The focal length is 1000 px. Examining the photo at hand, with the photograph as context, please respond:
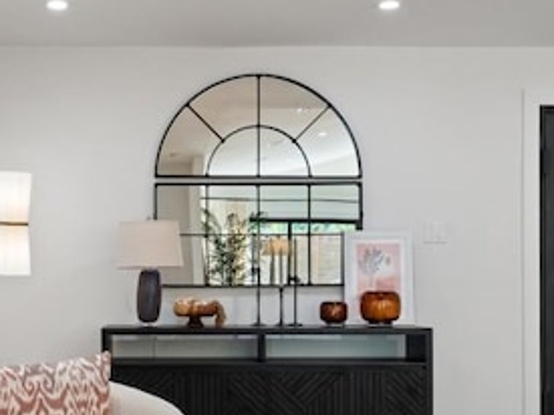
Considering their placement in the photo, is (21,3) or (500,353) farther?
(500,353)

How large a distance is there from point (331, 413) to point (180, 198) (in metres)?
1.51

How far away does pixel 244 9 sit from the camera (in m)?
5.15

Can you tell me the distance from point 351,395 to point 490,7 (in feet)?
7.07

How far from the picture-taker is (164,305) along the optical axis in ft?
19.0

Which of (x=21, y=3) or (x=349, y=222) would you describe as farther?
(x=349, y=222)

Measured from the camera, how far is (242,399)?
540 cm

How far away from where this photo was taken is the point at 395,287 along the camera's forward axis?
19.0 ft

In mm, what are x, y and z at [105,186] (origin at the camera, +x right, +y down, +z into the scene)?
(-997, -123, 5803)

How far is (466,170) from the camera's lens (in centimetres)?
601

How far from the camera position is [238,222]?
5.83 metres

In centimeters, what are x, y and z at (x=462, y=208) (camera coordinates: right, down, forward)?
(109, 1, 598)

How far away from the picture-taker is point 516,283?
19.6ft

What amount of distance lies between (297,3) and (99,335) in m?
2.19

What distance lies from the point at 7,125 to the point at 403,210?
2368 millimetres

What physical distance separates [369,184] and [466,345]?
3.62ft

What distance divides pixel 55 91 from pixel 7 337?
145 cm

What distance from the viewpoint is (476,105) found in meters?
6.04

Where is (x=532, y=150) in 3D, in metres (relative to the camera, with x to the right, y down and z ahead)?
(1.50, -0.33, 6.04)

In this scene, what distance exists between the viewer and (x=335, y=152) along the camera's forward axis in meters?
5.92
